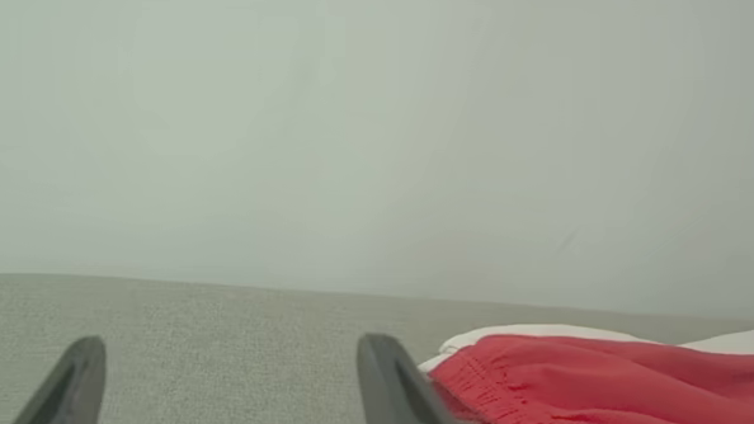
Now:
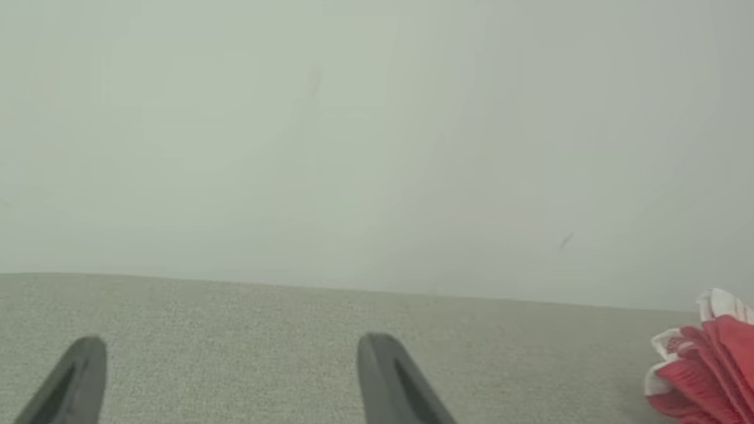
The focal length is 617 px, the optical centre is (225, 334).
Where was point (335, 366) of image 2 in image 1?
[329, 381]
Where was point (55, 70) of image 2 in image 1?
[29, 56]
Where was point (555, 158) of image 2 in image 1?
[554, 155]
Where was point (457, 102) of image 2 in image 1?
[454, 96]
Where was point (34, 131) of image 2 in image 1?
[7, 121]
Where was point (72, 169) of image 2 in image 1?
[48, 162]
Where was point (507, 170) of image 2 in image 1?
[504, 168]
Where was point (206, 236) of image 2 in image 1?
[189, 234]
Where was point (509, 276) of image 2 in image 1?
[505, 278]
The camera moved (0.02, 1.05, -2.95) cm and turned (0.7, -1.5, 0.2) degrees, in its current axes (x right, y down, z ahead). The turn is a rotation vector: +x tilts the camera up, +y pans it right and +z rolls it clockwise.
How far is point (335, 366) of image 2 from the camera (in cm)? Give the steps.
Match in image 1: (329, 381)
Lens distortion: small
With the camera's turn undone = (329, 381) rotated by (-0.7, 1.5, -0.2) degrees = (346, 388)
Parallax in y = 388 − 366 = 22 px
Pixels from centre = 388 − 334 = 54 px
Depth = (focal length × move down − pixels from centre × move ahead) / parallax = (617 × 1.05 − 54 × (-2.95)) / 22 = (647.85 − (-159.3)) / 22 = 807.15 / 22 = 36.7 cm
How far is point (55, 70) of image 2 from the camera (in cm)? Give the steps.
Match in image 1: (29, 56)
Lens distortion: small
With the camera's turn undone = (29, 56) rotated by (-0.7, 1.5, -0.2) degrees = (47, 68)
Parallax in x = 47 − 55 = -8 px, too small to triangulate
Estimated depth ≈ 56.3 cm
